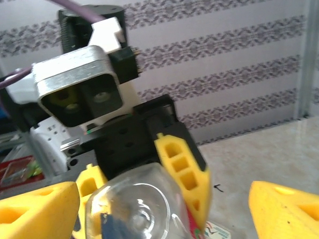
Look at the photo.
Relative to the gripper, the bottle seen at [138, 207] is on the left.
